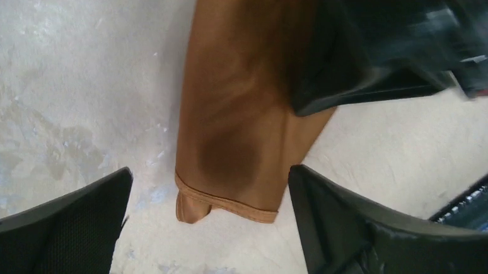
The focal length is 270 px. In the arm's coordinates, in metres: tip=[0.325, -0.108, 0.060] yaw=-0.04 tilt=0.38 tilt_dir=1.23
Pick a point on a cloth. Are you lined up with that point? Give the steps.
Cloth: at (243, 137)
Spot straight below the gripper: (212, 154)
Gap right in the picture: about 0.020 m
Gap up in the picture: about 0.008 m
Picture right, in the arm's axes = (cos(yaw), sin(yaw)) = (cos(-0.04), sin(-0.04)) = (0.999, -0.040)
Picture up, in the arm's axes = (-sin(yaw), cos(yaw)) = (0.040, 0.999)
Move = gap right * picture right + gap up * picture up = 0.020 * (0.999, -0.040) + 0.008 * (0.040, 0.999) = (0.020, 0.007) m
New position = tip + move = (0.325, -0.108) + (0.020, 0.007) = (0.345, -0.101) m
Length of the move = sqrt(0.020^2 + 0.007^2) = 0.021 m
Lined up (within 0.02 m)? 0.021 >= 0.02, so no
